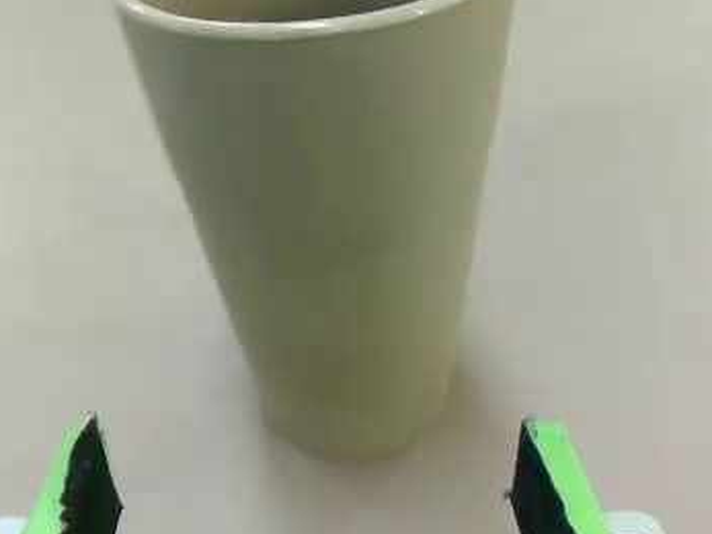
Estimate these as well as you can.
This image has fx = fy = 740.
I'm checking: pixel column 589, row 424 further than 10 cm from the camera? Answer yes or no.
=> Yes.
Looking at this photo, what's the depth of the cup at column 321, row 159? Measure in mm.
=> Approximately 136 mm.
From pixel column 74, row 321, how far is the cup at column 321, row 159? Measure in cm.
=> Approximately 18.4 cm.
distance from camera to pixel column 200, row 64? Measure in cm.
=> Approximately 12.4 cm.
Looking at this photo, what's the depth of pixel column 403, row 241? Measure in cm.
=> Approximately 15.9 cm.
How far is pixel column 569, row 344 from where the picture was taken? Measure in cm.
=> Approximately 26.0 cm.
